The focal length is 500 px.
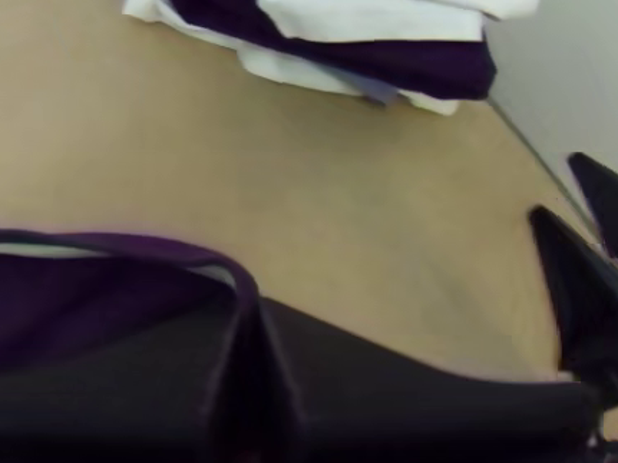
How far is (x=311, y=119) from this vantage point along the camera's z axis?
0.411 metres

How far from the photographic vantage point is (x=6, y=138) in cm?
29.8

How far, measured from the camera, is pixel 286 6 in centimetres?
34.6

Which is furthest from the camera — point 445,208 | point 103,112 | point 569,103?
point 569,103

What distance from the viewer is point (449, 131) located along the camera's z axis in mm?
476

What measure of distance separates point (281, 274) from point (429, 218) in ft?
0.485

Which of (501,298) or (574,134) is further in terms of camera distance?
(574,134)

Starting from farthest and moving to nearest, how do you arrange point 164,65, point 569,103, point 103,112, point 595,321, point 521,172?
point 569,103
point 521,172
point 164,65
point 103,112
point 595,321

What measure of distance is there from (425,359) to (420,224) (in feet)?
0.373

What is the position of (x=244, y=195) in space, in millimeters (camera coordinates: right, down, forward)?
(-47, -26, 356)

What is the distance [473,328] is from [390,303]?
8.1 centimetres

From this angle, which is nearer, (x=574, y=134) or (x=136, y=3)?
(x=136, y=3)

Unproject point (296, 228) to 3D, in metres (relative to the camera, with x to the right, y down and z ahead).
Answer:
(-0.009, -0.002, 0.361)

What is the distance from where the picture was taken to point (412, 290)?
1.237 ft

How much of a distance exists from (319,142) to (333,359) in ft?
1.150

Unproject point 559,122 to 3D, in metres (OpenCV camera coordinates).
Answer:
(0.869, -0.347, 1.514)

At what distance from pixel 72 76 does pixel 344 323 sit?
27.7 centimetres

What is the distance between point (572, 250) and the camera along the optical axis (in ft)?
0.712

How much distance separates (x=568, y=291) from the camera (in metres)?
0.221

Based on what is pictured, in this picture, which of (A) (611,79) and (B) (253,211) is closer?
(B) (253,211)

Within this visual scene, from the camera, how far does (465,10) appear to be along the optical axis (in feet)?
1.179

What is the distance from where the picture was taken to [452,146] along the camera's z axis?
467mm

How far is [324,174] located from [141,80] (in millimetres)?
165
